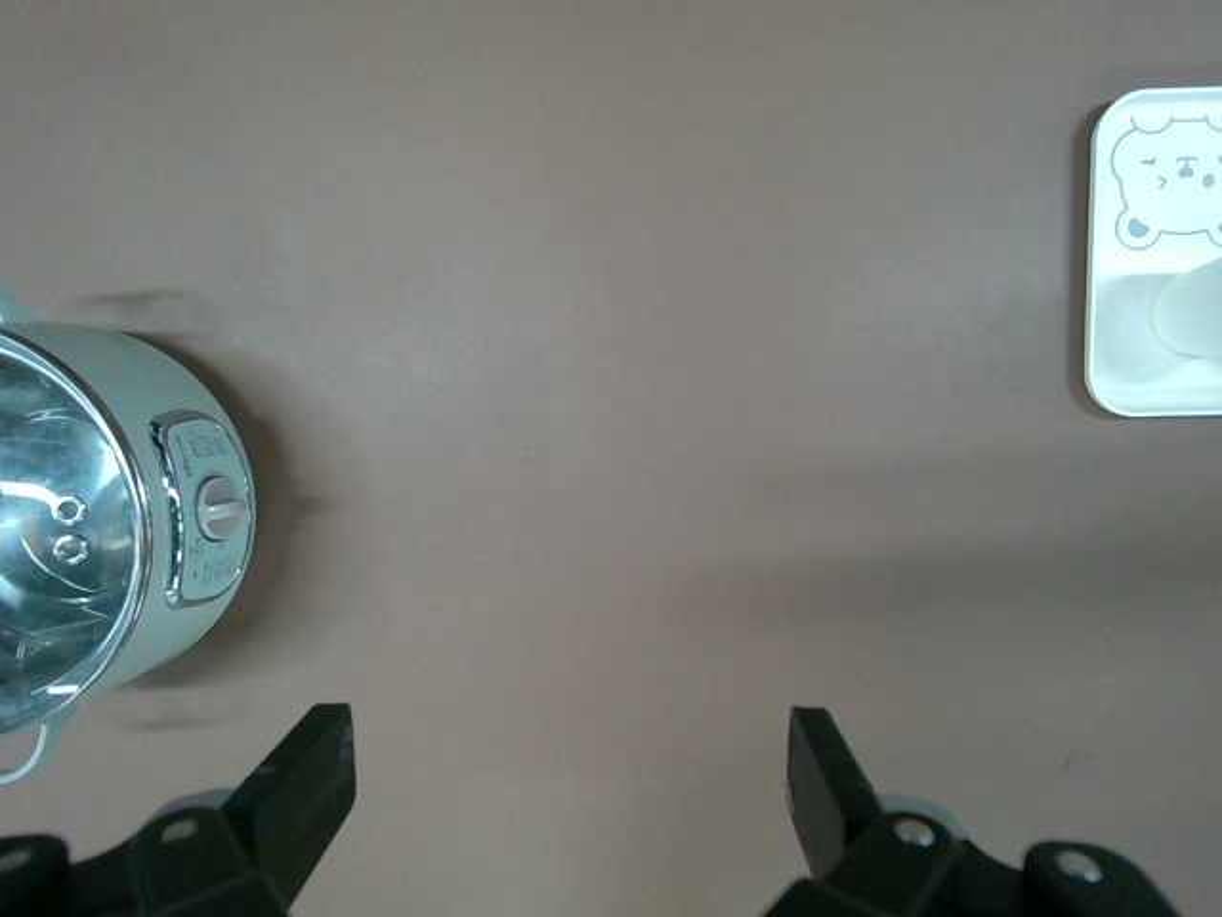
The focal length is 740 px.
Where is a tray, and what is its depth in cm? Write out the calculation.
Position in the image: (1146, 392)
Edge pixels: (1152, 88), (1152, 417)
Size in pixels = 417 - 88 = 329 px
Real size ≈ 22.4 cm
Depth = focal length · real size / size in pixels = 740 · 22.4 / 329 = 50.4 cm
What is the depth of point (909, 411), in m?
0.528
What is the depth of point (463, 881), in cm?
56.3
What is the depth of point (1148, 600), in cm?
53.5
